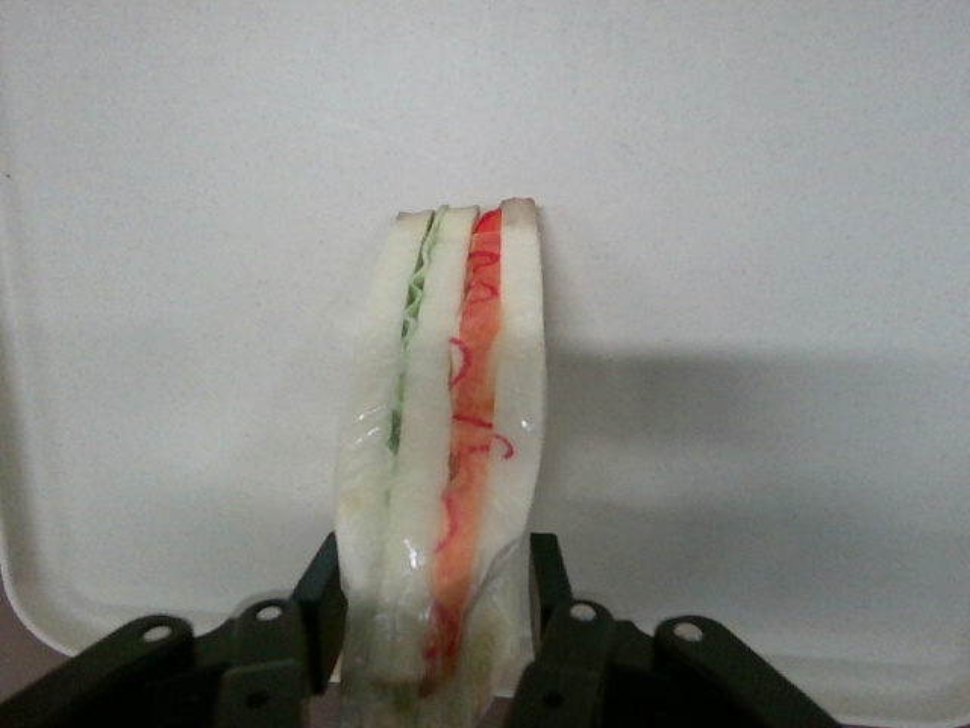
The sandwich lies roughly 1.5 in from the fingertips.
